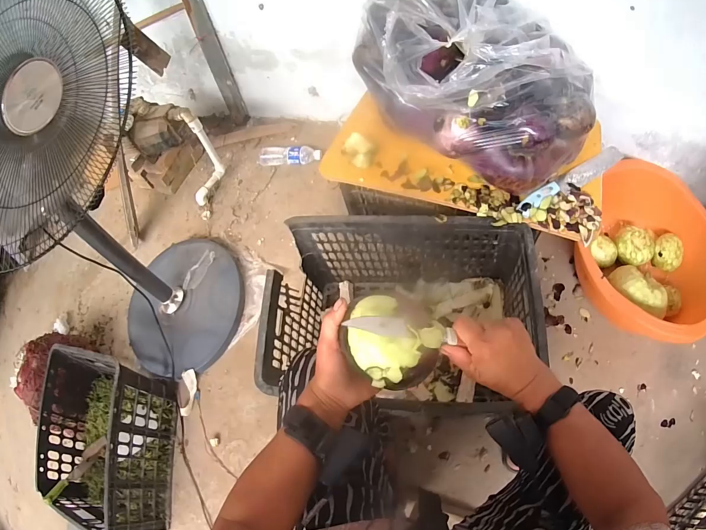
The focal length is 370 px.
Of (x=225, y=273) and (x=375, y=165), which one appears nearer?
(x=375, y=165)

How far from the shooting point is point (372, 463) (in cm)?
40.2

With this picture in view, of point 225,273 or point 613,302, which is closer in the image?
point 613,302

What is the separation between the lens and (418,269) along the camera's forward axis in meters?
0.881

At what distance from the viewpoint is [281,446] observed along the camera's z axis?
0.343m

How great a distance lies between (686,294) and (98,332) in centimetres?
183.1

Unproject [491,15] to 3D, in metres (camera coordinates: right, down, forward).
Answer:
(0.228, -0.468, 0.519)

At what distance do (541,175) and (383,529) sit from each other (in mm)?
638

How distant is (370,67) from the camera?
0.580m

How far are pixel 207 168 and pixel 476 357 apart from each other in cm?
121.6

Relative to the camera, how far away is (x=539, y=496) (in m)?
0.297

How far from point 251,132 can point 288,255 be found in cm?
61.5

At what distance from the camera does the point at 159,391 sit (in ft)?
2.606

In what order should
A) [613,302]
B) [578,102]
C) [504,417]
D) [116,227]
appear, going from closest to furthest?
[504,417], [578,102], [613,302], [116,227]

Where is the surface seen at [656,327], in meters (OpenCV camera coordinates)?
(0.653, 0.125, 0.580)

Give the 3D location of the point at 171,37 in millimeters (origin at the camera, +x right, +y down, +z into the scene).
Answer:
(-712, -848, 1046)

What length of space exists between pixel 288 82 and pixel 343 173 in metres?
0.641

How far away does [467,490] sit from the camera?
0.653 metres

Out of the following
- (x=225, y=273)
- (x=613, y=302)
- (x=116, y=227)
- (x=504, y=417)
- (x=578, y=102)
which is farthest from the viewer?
(x=116, y=227)

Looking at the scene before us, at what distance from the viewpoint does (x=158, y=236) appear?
1156mm

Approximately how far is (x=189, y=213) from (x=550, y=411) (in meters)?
1.206

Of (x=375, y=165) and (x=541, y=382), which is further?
(x=375, y=165)

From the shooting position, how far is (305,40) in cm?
98.6
